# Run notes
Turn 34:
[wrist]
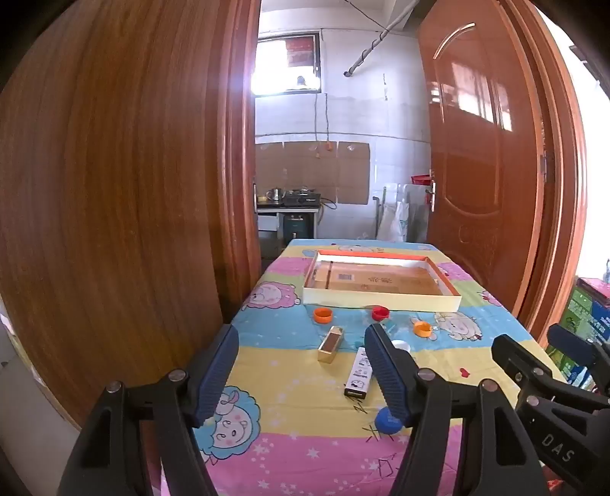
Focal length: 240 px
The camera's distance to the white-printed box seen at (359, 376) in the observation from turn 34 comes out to 9.5 inches.
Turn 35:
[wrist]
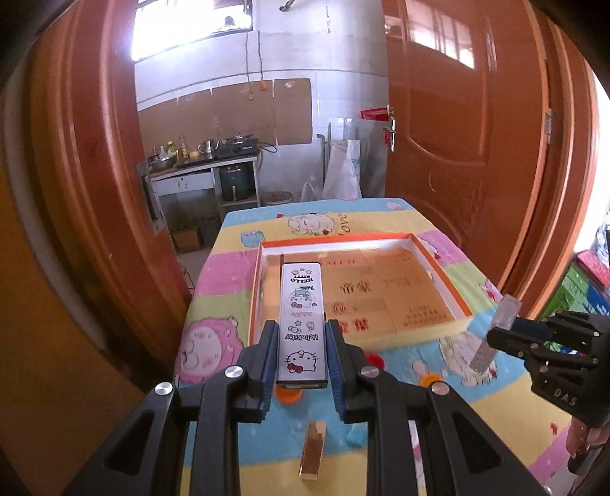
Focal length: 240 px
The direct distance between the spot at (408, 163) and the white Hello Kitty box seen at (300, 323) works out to 41.9 inches.
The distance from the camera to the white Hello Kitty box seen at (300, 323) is 4.7 inches.
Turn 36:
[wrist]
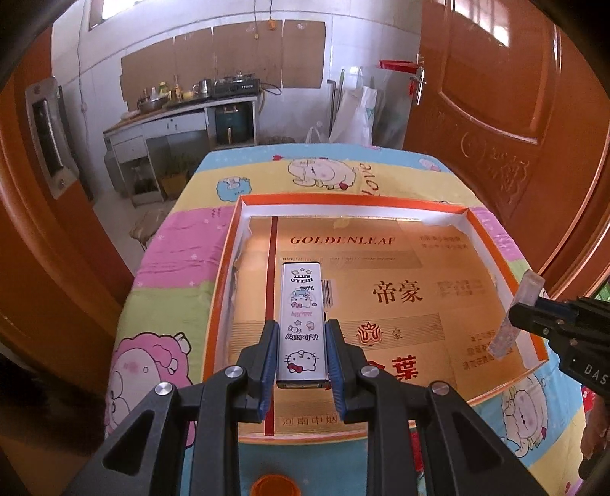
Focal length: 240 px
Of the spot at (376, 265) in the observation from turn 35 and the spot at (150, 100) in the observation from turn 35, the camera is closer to the spot at (376, 265) in the observation from turn 35.
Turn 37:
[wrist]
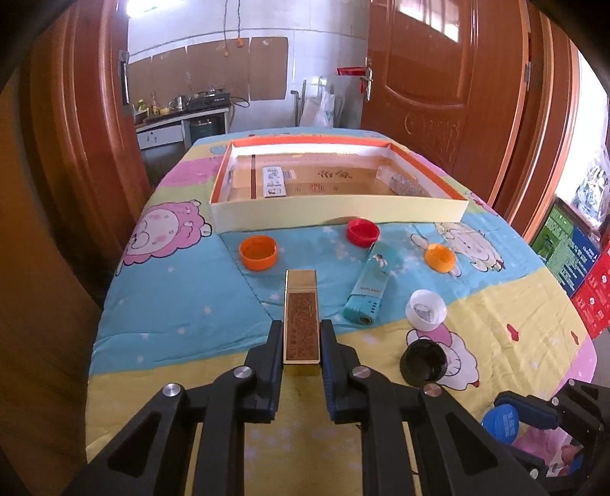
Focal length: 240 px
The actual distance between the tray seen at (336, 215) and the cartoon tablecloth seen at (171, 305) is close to 6.5 inches.
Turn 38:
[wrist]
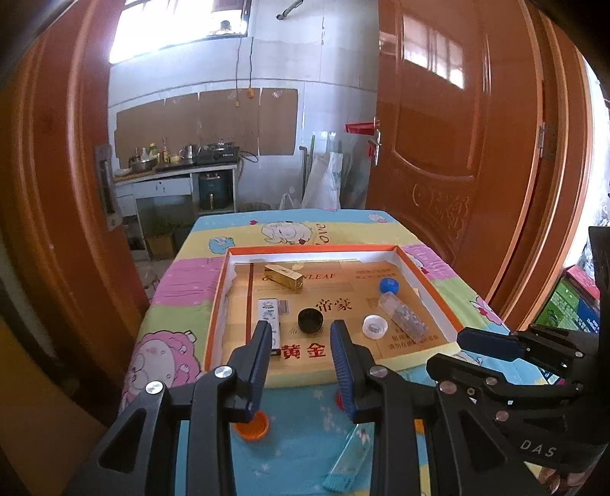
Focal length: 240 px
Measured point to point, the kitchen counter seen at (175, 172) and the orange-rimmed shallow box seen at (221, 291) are 60.1 inches apart.
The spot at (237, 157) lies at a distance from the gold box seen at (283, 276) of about 57.1 inches.
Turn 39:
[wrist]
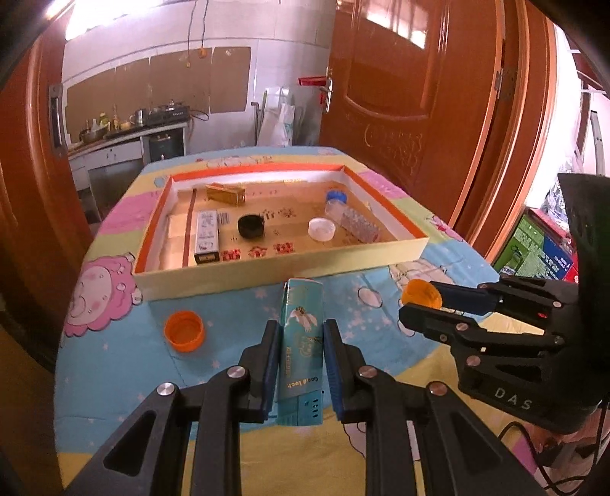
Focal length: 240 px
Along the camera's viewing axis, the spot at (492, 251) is 19.8 inches out.
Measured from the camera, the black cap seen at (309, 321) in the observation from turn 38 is 10.5 inches away.
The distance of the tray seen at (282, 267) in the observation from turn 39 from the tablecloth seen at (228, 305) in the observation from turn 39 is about 2.1 inches.
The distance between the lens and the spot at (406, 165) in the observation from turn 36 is 16.0 inches.
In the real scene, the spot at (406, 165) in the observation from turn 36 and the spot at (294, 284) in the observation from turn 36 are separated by 15.9 inches, point to point.
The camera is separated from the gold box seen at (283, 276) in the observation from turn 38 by 13.0 inches.
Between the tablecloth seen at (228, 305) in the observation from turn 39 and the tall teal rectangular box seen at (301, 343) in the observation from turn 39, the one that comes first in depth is the tall teal rectangular box.
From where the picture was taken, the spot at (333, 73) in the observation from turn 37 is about 64.8 inches away.
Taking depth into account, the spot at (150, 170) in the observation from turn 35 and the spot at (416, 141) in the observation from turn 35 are 75.0 inches apart.
